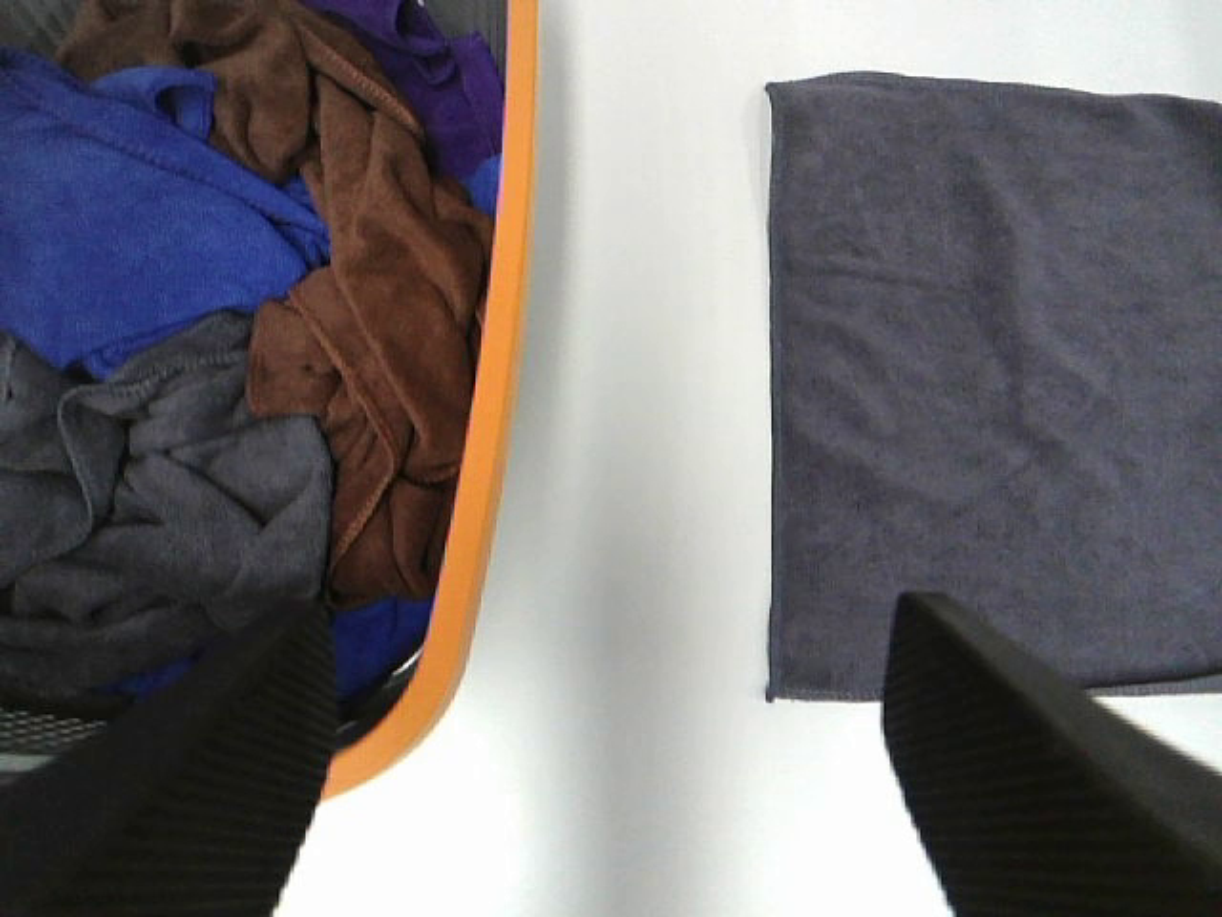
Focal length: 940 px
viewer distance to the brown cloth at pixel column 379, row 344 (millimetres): 380
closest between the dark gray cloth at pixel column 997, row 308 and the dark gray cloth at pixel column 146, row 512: dark gray cloth at pixel column 146, row 512
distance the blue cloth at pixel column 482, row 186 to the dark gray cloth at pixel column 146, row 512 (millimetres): 202
